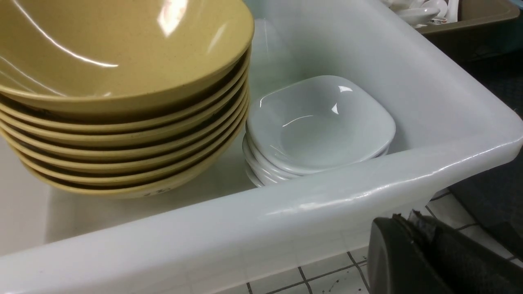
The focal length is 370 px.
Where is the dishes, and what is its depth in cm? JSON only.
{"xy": [318, 122], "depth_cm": 36.0}
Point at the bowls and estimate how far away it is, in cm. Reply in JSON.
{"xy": [122, 61], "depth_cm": 34.5}
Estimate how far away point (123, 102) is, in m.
0.223
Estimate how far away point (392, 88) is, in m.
0.333
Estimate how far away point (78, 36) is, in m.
0.330
